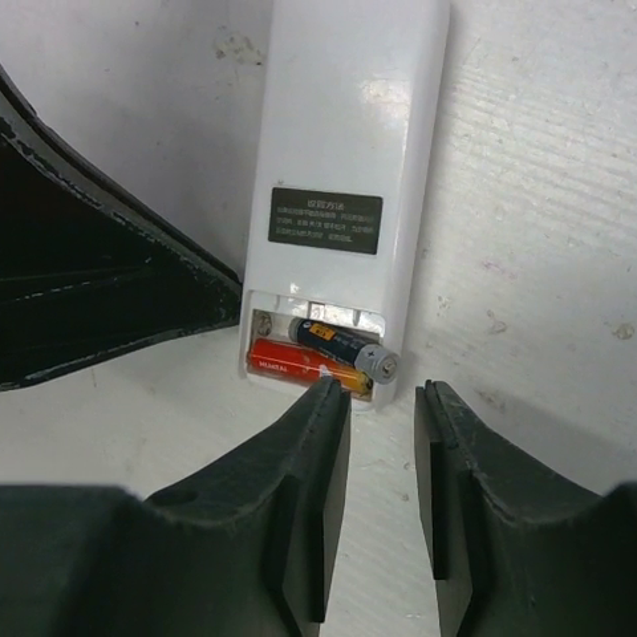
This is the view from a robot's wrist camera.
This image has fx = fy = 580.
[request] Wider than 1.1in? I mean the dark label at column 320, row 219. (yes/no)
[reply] no
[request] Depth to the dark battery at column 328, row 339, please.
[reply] 7.1in
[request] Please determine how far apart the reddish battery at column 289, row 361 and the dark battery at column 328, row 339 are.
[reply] 0.7in
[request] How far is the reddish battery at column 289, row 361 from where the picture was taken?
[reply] 7.4in
